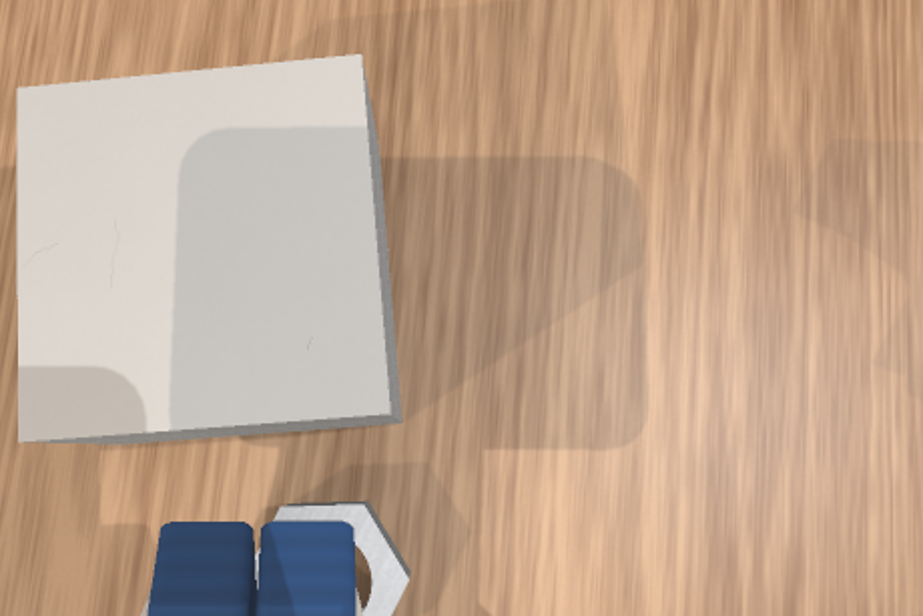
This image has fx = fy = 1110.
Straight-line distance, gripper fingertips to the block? 7.0 centimeters
